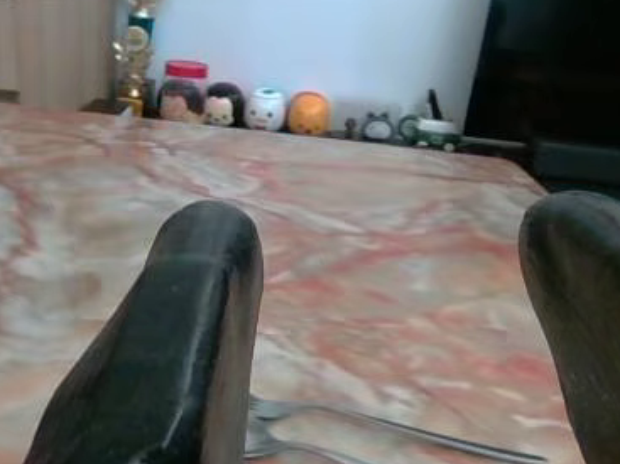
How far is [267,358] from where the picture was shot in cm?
45.1

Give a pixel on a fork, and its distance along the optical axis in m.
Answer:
(401, 429), 0.396 m

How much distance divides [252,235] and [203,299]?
0.028m

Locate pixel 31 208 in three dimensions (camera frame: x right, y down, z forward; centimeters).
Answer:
(-27.3, -2.4, 64.5)

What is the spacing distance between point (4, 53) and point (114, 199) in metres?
0.557

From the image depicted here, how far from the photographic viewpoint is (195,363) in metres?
0.064

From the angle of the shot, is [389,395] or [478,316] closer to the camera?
[389,395]

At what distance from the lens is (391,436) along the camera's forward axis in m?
0.390

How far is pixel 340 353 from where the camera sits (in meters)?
0.467

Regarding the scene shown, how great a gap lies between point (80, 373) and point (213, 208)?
0.039 meters

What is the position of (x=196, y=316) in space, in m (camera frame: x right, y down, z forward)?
(-0.012, 0.009, 0.069)

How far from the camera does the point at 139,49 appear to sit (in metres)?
1.549

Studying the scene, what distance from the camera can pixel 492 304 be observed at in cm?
57.0

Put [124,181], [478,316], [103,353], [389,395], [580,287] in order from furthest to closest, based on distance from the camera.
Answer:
1. [124,181]
2. [478,316]
3. [389,395]
4. [580,287]
5. [103,353]

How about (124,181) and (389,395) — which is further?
(124,181)

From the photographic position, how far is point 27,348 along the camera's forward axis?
16.86 inches

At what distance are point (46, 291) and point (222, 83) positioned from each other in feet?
3.991

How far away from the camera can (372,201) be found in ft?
2.572
